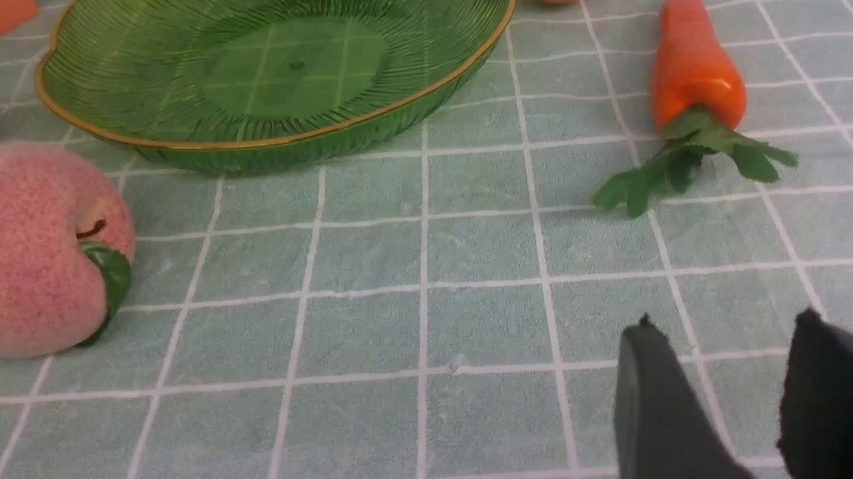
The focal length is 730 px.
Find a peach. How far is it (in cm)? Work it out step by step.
Pixel: (10, 247)
Opposite edges: (24, 142), (24, 357)
Size in the image = 357 − 142 = 215 px
Actual size ≈ 7.6 cm
Distance from the camera = focal length × actual size / size in the image = 730 × 7.6 / 215 = 25.8 cm
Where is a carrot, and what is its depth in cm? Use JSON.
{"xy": [693, 62], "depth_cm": 31.5}
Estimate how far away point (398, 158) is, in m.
0.341
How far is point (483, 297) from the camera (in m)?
0.276
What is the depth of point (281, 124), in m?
0.373
